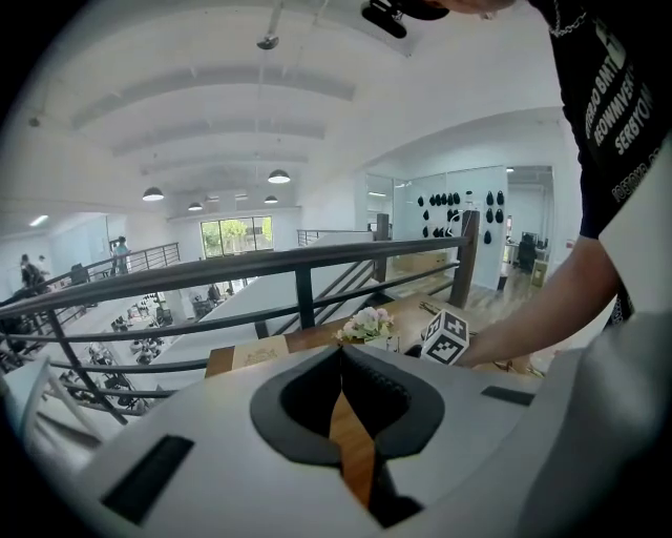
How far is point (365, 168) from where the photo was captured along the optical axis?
277.1 centimetres

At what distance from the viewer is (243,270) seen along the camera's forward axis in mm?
483

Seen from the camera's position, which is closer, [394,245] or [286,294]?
[394,245]

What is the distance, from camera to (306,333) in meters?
0.544

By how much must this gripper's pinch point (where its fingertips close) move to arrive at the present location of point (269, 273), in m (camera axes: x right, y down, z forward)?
(-0.250, -0.034, 0.424)

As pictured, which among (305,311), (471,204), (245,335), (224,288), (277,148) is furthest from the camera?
(224,288)

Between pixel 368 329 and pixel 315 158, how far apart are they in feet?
16.813

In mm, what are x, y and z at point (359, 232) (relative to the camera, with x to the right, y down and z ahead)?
(345, -565, 2460)

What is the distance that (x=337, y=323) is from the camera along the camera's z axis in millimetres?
611

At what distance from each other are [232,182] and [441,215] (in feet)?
21.729

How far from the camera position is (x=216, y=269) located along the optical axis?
44.5 centimetres

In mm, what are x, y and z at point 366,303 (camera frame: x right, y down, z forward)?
(454, 544, 2416)

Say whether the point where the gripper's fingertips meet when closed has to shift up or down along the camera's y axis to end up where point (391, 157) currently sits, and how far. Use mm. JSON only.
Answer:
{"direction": "up", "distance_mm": 1852}

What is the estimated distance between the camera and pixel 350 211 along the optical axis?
3.446 m

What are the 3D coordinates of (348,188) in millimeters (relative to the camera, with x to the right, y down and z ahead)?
(229, -1793, 3333)

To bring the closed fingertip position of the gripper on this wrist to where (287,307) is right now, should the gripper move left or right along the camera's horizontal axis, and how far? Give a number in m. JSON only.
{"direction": "left", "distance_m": 0.213}

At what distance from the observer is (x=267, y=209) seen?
5.469 m

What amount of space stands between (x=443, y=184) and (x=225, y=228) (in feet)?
22.767

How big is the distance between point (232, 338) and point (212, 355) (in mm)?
1741

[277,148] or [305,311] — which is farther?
[277,148]

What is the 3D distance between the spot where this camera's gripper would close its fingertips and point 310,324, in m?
0.590

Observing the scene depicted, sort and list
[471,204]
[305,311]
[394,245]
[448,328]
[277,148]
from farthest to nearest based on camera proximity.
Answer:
[277,148], [471,204], [394,245], [305,311], [448,328]

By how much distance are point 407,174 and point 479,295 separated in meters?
3.216

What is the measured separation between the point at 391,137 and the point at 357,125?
1.028m

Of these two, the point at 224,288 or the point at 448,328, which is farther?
the point at 224,288

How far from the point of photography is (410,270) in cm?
365.9

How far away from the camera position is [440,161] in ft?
8.441
